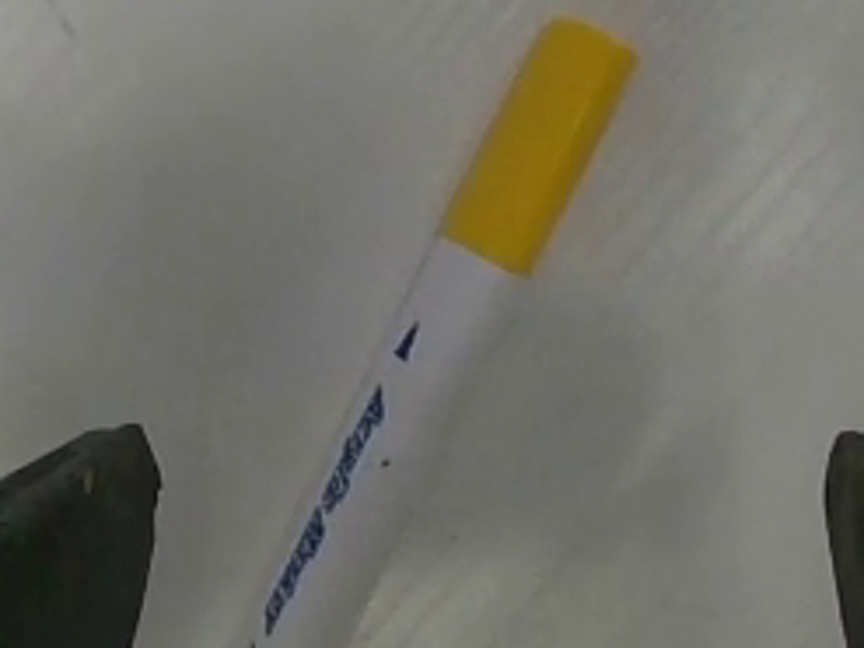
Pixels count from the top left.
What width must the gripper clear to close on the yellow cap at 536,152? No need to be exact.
12 millimeters

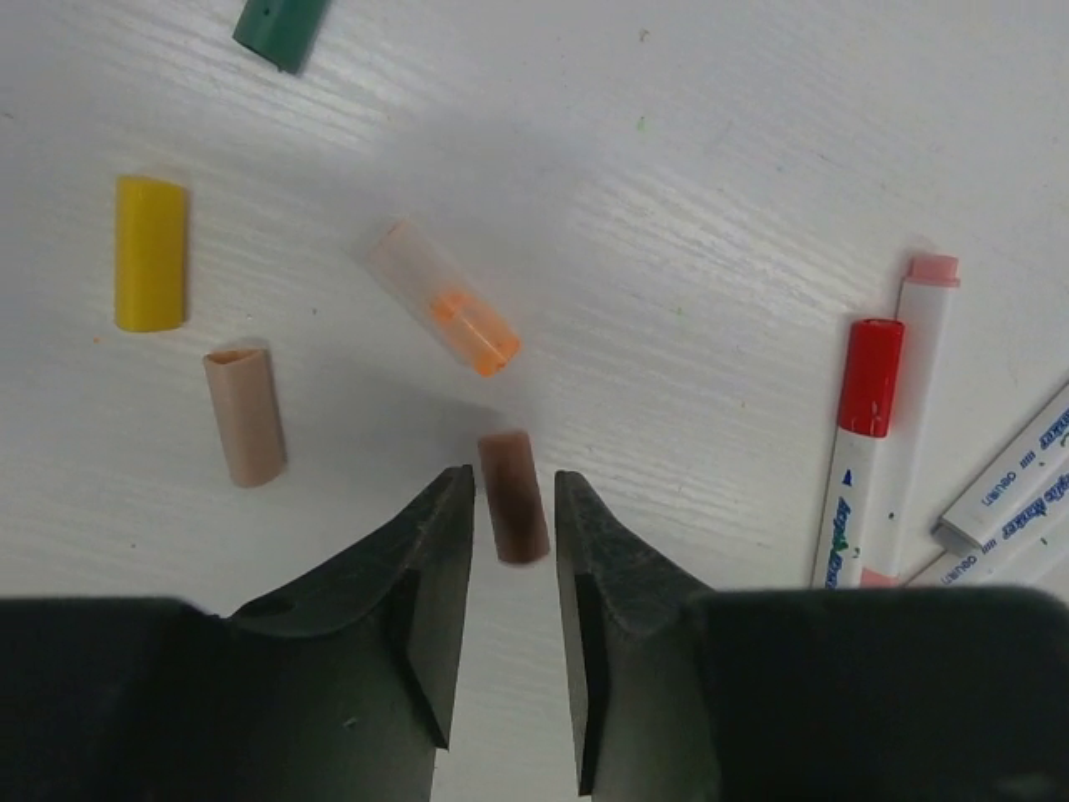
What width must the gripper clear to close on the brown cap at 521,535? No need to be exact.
13 millimeters

